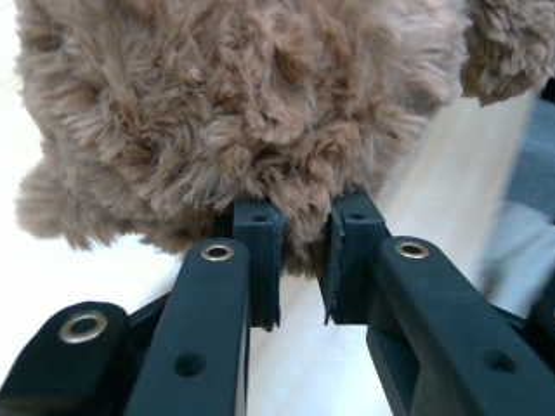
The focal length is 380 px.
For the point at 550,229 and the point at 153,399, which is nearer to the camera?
the point at 153,399

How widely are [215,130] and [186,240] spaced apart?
36 mm

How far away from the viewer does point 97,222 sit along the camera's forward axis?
119mm

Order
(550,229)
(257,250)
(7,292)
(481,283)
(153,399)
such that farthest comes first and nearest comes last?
(550,229) → (481,283) → (7,292) → (257,250) → (153,399)

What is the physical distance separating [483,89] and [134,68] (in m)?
0.114

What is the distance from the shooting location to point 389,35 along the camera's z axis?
9.5 cm

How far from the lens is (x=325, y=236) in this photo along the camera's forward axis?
0.099 m

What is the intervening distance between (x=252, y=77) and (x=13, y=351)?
0.617ft

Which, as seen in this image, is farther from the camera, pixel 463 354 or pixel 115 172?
pixel 115 172

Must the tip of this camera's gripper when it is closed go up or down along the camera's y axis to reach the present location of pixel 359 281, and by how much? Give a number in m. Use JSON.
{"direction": "down", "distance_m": 0.022}

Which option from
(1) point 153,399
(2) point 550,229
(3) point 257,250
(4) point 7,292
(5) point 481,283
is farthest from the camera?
(2) point 550,229

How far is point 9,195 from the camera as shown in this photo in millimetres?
232

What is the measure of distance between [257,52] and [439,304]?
0.221 feet

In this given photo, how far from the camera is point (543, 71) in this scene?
118 millimetres

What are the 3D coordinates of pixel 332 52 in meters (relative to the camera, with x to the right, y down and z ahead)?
(0.013, -0.038, 0.093)

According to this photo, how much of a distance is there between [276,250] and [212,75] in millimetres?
46

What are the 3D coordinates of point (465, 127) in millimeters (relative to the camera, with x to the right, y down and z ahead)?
(155, -67, 313)

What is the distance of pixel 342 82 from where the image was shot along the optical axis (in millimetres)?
96

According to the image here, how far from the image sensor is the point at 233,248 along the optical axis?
0.081m

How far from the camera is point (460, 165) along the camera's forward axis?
0.288 meters

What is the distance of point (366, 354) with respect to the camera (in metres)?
0.204

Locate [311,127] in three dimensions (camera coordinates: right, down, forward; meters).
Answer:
(0.009, -0.021, 0.097)

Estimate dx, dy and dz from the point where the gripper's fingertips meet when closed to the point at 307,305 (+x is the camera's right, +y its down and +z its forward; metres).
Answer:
(0.015, 0.060, 0.107)

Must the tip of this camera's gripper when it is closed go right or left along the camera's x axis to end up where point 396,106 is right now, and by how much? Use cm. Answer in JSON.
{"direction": "right", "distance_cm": 2.9}

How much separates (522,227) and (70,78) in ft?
1.218

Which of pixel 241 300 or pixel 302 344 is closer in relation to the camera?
pixel 241 300

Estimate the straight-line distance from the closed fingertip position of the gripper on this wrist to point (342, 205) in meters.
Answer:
0.019
